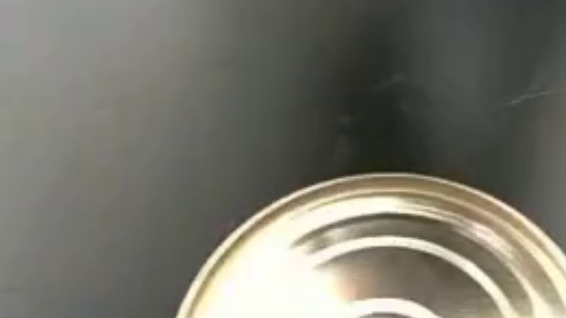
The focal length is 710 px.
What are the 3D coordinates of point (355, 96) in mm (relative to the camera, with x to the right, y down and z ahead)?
(24, -20, 230)

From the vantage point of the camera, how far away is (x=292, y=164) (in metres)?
0.22

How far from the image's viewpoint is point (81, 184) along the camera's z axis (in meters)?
0.23

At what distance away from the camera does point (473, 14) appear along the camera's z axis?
0.791ft

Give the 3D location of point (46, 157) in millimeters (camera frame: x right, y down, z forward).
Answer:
(-77, 0, 242)

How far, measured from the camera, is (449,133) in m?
0.21

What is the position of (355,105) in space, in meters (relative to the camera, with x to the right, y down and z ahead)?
(0.024, -0.017, 0.228)

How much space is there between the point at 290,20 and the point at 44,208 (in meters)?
0.10

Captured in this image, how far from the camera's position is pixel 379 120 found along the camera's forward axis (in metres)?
0.22

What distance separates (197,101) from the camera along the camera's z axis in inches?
9.55

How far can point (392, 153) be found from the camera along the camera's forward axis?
0.702ft

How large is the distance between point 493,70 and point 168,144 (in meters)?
0.11

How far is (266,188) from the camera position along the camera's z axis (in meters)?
0.22

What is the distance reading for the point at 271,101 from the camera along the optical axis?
236 millimetres

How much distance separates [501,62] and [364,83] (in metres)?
0.04
